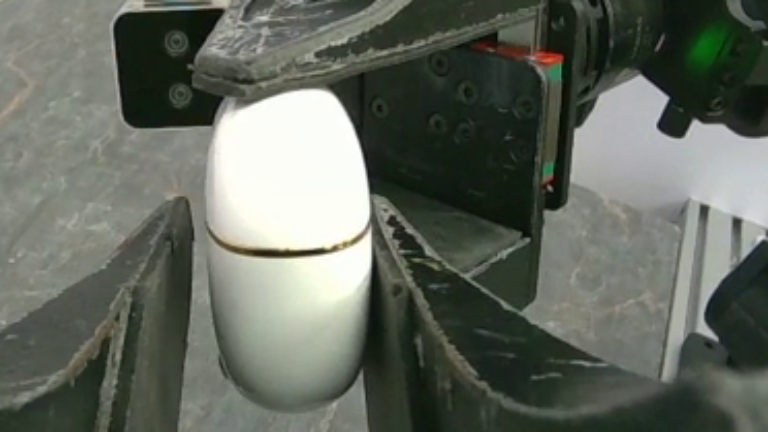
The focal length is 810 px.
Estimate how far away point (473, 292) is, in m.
0.10
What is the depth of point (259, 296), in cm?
10.9
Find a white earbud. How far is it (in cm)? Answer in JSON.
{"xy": [288, 238], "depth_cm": 10.8}
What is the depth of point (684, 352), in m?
0.57
